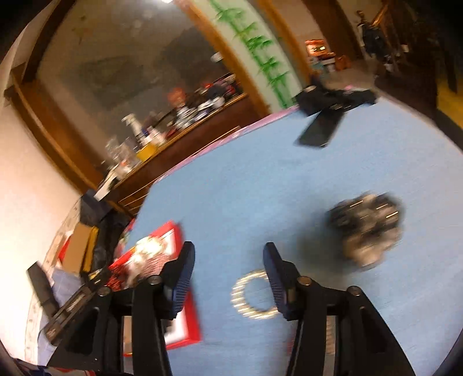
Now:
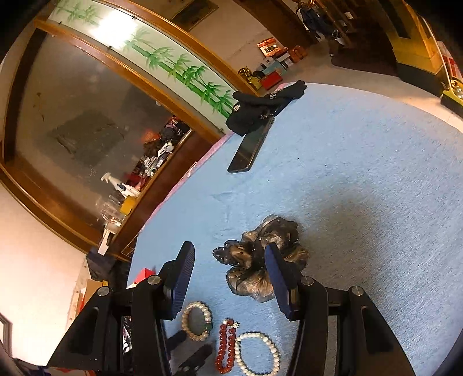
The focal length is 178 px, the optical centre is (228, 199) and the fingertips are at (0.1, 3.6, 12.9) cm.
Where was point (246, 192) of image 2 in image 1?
[320, 167]
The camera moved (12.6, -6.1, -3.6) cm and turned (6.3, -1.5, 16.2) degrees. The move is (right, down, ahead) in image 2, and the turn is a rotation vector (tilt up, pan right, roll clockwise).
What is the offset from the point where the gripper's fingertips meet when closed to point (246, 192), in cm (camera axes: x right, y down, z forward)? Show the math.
In image 1: (320, 167)
Lens distortion: too large to triangulate
Depth by eye ≈ 31.9 cm
Right of the camera = (x − centre x) × depth ÷ focal length = (246 − 228) × 31.9 ÷ 178 = 3.2 cm
Down from the camera = (y − centre y) × depth ÷ focal length = (192 − 199) × 31.9 ÷ 178 = -1.3 cm
From the fingertips = (right, down, depth) − fingertips = (3.2, -1.3, 31.9) − (0.1, 3.6, 12.9) = (3.1, -4.9, 19.0) cm
Would the fingertips close on that exact spot? no
